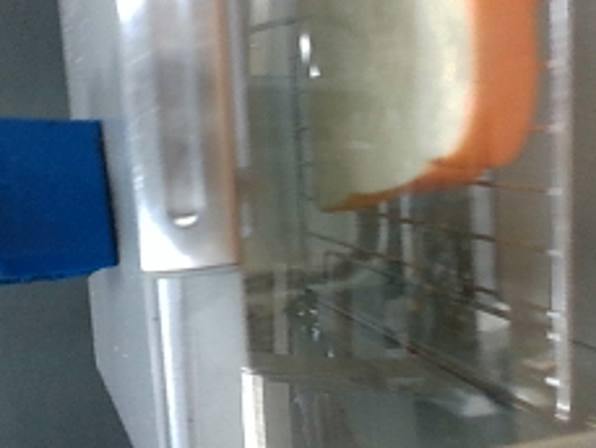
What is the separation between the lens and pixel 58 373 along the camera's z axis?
2.045 ft

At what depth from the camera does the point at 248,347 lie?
0.222m

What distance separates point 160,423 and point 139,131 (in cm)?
10.8

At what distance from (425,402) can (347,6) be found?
144 millimetres

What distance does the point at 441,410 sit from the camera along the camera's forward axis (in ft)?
0.878

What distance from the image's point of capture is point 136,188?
0.539 feet

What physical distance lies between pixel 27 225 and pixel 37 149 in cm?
2.5

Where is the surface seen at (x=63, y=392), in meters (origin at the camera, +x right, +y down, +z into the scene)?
(-0.184, 0.132, 0.631)

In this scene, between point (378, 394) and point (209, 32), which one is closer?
point (209, 32)

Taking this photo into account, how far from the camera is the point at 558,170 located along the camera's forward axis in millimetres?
234

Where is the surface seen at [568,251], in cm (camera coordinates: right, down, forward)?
(8.3, 0.8, 24.5)

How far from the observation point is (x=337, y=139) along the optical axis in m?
0.315

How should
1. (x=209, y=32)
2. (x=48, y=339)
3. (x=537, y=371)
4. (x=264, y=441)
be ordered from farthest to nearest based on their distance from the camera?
(x=48, y=339), (x=537, y=371), (x=264, y=441), (x=209, y=32)

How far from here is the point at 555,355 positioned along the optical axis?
0.831ft

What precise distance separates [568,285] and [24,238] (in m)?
0.169

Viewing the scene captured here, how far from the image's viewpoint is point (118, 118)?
23.6 centimetres

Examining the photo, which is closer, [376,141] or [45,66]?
[376,141]

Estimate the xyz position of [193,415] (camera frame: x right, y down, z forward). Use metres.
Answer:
(-0.029, 0.053, 0.222)

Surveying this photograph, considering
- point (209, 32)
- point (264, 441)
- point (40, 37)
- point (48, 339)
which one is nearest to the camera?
point (209, 32)

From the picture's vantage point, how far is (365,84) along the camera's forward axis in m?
0.285

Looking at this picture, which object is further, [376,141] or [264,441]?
[376,141]

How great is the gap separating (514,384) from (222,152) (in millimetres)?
158

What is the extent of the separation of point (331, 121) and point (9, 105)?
0.292 meters
